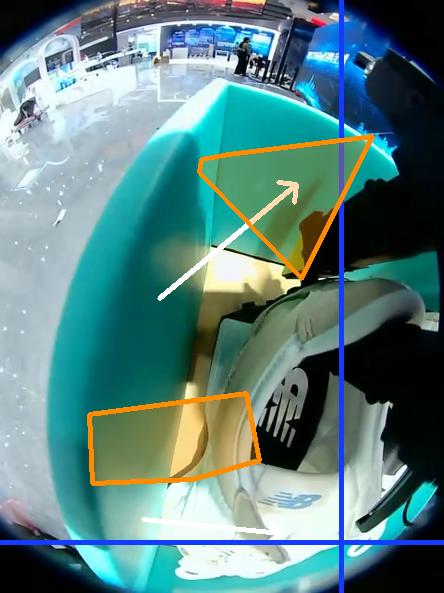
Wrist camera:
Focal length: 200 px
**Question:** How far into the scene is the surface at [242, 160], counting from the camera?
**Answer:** 79mm.

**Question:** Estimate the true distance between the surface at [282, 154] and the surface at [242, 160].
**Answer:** 20mm.

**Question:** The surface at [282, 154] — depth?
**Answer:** 70mm.

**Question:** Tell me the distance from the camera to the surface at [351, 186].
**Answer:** 73mm.

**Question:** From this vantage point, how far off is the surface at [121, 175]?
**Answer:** 213mm.

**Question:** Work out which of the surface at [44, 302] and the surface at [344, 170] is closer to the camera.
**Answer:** The surface at [344, 170].

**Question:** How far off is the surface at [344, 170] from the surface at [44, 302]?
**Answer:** 274mm.

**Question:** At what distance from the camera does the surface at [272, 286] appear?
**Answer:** 166mm.

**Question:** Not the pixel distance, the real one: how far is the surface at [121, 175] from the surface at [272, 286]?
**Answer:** 242mm.

